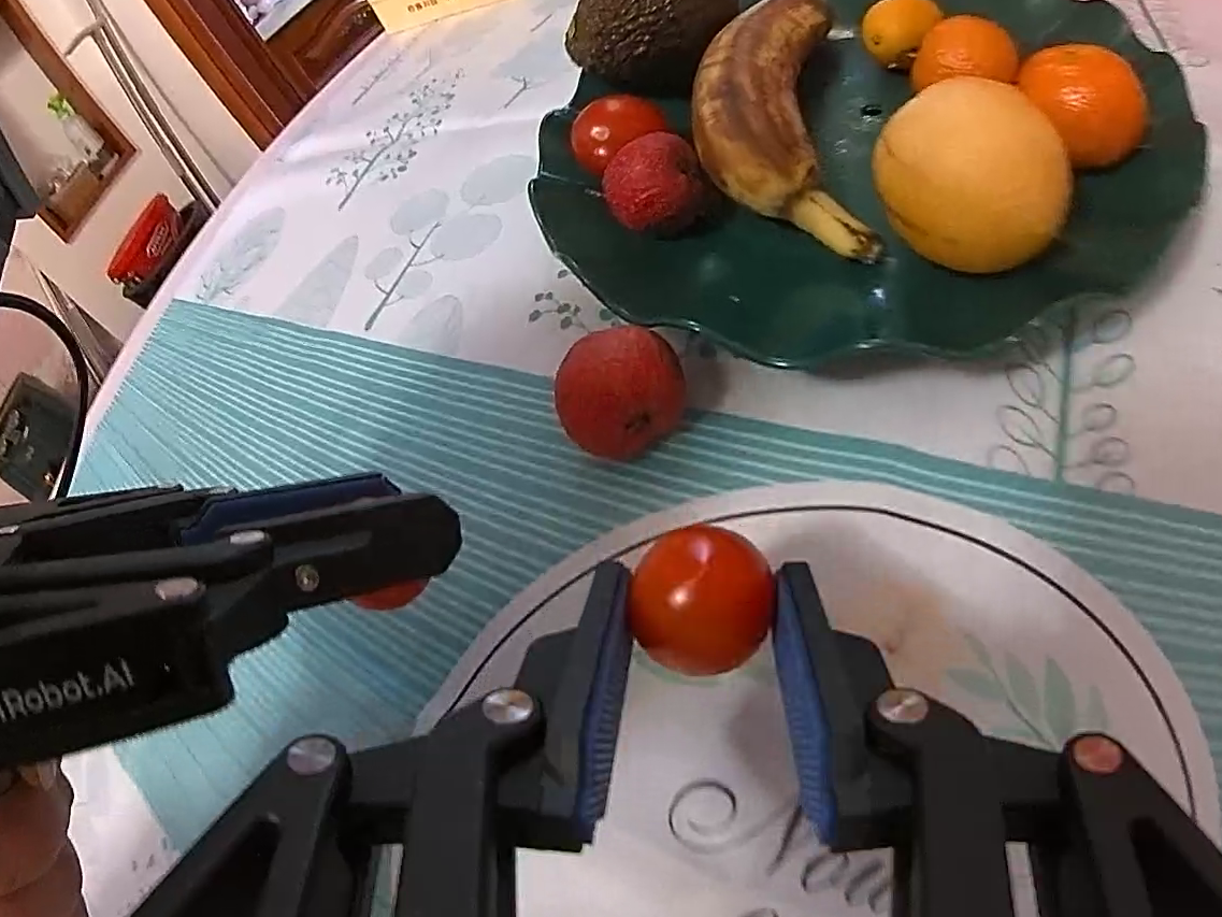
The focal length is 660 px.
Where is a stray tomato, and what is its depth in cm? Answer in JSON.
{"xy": [701, 599], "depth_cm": 10.4}
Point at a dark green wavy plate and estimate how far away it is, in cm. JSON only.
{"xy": [749, 284], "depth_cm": 19.1}
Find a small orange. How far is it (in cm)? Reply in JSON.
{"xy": [1089, 89], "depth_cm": 15.6}
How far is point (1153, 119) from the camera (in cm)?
16.6
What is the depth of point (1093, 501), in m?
0.14
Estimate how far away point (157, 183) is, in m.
0.98
